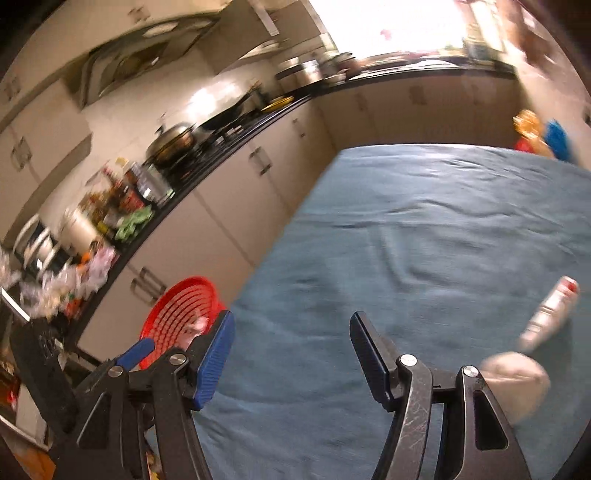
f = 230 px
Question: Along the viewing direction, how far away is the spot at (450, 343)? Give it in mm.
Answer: 153 mm

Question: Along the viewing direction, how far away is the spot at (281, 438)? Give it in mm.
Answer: 158 mm

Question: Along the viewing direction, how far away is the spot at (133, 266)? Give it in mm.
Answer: 671 mm

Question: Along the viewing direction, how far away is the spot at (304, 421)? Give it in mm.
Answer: 163 mm

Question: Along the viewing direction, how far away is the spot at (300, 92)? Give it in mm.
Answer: 1327 mm

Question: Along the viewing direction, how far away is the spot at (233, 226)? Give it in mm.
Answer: 1010 mm

